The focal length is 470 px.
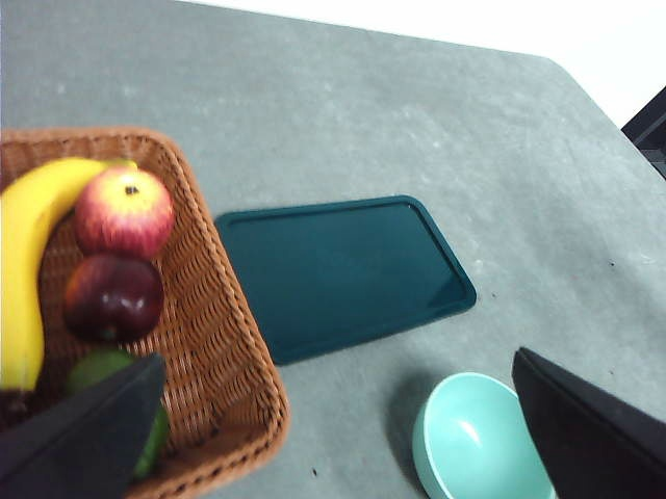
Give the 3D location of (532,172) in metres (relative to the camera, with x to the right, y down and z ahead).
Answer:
(0.306, -0.125, 0.759)

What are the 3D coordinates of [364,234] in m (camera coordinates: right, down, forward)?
(0.027, -0.017, 0.524)

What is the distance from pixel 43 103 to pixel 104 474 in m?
0.475

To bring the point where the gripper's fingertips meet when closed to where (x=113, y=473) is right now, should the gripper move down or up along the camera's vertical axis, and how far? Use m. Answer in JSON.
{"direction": "down", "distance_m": 0.018}

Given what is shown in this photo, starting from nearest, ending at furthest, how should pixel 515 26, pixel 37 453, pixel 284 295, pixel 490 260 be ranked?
pixel 37 453
pixel 284 295
pixel 490 260
pixel 515 26

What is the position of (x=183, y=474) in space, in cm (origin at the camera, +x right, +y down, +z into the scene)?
(-9.0, 12.8, 27.1)

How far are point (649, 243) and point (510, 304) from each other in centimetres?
37.9

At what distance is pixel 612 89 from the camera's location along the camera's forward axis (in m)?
1.325

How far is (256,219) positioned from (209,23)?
1.115ft

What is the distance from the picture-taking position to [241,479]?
1.109 ft

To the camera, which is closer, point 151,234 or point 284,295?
point 151,234

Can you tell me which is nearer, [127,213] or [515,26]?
[127,213]

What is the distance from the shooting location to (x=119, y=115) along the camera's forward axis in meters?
0.490

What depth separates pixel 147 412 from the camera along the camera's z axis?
0.113 metres

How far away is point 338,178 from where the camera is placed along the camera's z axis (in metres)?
0.568

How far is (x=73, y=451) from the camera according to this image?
87 millimetres

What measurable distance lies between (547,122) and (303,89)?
0.504 m

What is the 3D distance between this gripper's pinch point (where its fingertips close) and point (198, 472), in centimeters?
19.7

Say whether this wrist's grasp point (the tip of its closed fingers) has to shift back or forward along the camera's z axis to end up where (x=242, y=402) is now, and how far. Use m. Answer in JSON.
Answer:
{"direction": "forward", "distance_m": 0.207}

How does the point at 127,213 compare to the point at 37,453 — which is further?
the point at 127,213

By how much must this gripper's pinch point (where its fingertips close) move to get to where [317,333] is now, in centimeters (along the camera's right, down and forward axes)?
(-2.2, 4.6, 30.6)

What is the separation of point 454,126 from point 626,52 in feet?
2.524

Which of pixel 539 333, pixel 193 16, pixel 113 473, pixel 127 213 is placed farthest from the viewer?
pixel 193 16

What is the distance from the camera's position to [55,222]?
0.359 meters

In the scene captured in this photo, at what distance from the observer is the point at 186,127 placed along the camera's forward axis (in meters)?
0.518

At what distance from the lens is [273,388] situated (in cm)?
31.7

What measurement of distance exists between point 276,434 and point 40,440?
0.237m
